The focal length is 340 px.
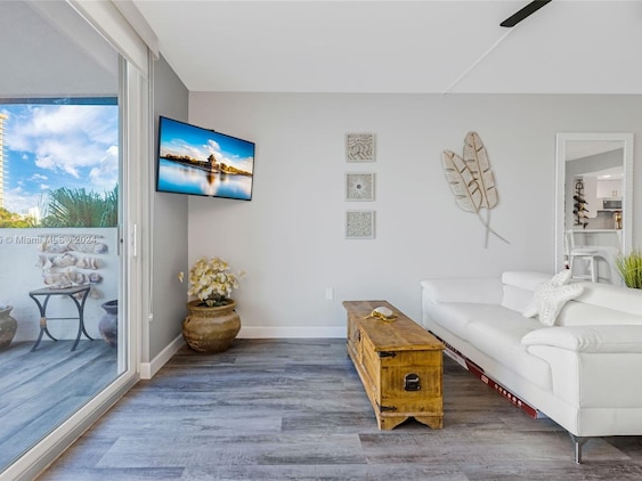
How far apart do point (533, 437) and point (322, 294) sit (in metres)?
2.11

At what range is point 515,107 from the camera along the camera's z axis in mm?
3620

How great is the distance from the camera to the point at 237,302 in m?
3.53

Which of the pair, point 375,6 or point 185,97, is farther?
point 185,97

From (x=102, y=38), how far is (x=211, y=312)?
83.9 inches

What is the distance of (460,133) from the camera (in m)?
3.59

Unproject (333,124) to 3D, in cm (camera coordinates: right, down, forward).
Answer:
(13, -121, 354)

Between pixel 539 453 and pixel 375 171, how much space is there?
2.62 m

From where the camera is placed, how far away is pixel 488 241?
3.63 meters

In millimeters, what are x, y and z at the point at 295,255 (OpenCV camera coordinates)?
(-265, 161, 3546)

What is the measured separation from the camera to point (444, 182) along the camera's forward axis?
11.8ft

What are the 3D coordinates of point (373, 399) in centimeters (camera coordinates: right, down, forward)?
(32, 96, 206)

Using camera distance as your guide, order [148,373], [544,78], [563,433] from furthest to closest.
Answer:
[544,78] > [148,373] > [563,433]

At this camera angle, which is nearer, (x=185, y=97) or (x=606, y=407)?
(x=606, y=407)

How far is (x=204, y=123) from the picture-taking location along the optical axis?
349 centimetres

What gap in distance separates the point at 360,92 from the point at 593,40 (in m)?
1.90

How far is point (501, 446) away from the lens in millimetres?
1781

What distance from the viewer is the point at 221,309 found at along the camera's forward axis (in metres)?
3.02

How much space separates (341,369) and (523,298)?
1.74 meters

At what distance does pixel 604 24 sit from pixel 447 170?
5.08ft

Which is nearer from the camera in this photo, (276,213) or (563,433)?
(563,433)

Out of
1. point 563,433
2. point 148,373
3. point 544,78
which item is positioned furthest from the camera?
point 544,78

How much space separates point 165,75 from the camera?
114 inches
